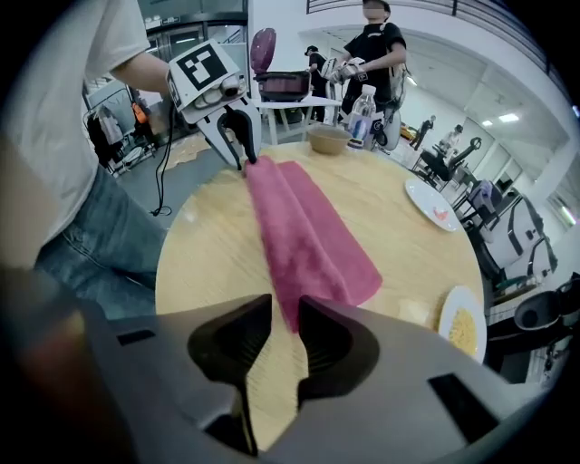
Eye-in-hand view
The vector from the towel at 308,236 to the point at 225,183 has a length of 18.2 cm.
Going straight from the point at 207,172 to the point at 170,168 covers 85.1 cm.
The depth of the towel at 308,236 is 16.0 cm.
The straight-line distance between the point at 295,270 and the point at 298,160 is 24.3 cm.
